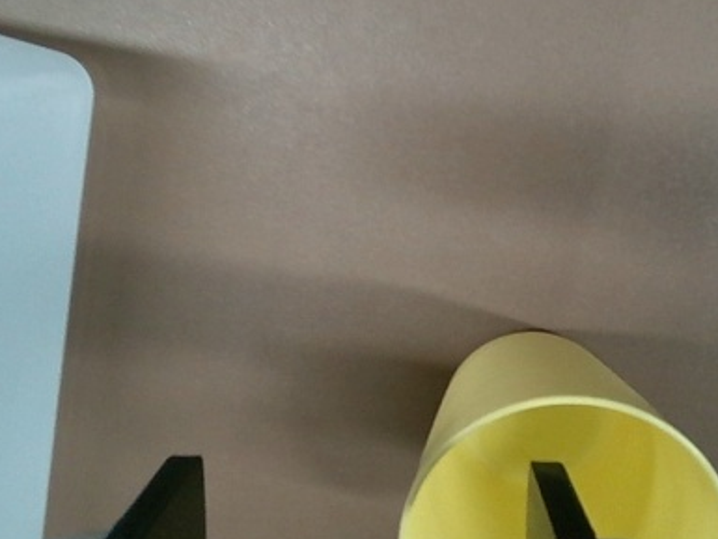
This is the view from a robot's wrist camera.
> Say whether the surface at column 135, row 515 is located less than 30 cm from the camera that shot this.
yes
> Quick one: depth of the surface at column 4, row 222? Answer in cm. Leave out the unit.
19.8
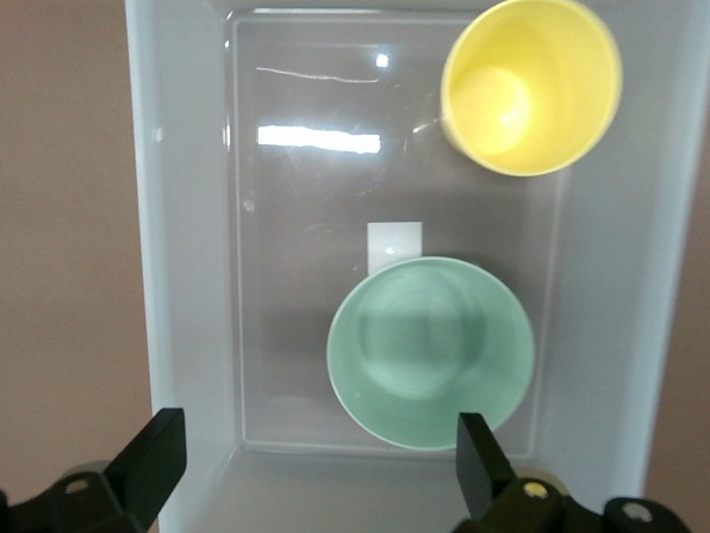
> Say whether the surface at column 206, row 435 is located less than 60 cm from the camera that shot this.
yes
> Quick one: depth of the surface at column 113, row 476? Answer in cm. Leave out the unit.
11.5
